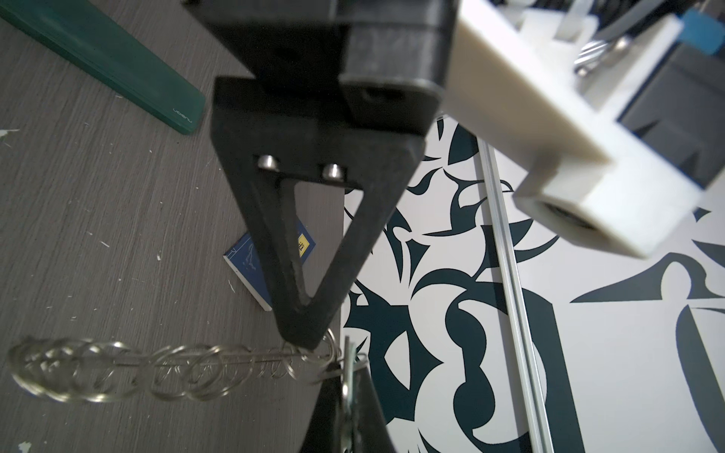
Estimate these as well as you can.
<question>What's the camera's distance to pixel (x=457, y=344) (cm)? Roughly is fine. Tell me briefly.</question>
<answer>55cm or so.</answer>
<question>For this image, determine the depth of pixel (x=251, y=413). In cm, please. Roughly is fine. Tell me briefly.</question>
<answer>About 42cm from the camera.</answer>
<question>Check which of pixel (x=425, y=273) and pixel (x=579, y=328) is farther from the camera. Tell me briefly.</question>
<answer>It's pixel (x=425, y=273).</answer>
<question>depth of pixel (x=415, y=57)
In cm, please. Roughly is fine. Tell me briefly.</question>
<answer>Looks like 5cm.</answer>
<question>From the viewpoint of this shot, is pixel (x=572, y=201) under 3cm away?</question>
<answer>no</answer>
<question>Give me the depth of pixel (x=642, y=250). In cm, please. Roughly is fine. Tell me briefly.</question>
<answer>7cm.</answer>
